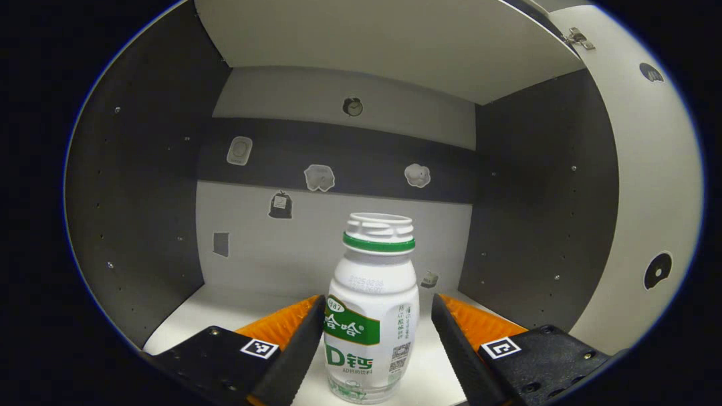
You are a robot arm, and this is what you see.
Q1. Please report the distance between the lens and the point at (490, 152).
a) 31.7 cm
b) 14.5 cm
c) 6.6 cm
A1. a

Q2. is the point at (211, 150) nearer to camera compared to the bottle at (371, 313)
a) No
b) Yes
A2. a

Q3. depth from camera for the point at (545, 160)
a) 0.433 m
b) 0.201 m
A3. b

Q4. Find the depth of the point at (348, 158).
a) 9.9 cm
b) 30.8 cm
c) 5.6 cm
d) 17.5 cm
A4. b

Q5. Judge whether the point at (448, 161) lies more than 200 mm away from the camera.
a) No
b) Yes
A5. b

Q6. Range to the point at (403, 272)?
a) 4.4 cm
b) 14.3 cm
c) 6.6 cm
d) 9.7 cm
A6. d

